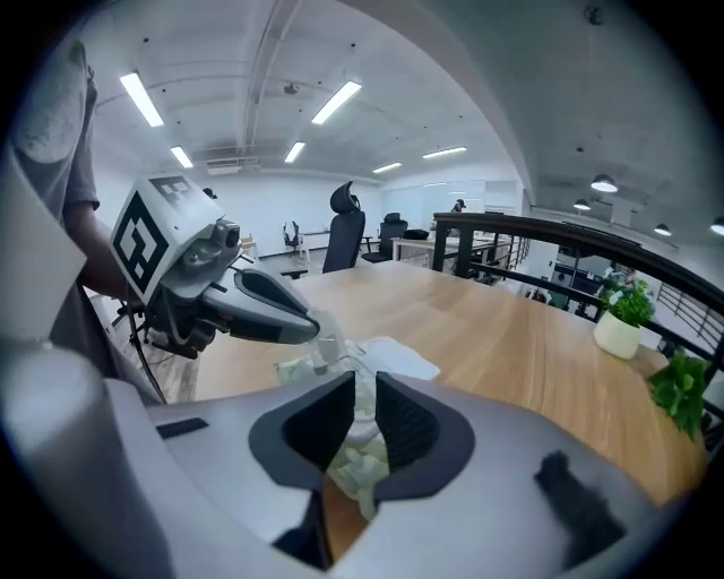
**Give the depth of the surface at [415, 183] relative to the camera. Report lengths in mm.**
About 4977 millimetres

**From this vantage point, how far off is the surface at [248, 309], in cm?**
About 11.6 centimetres

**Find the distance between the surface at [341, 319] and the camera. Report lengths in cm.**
About 36.6 centimetres

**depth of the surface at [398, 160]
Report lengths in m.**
About 4.904 metres

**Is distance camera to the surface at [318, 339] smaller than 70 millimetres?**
No

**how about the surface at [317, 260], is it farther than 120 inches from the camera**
Yes

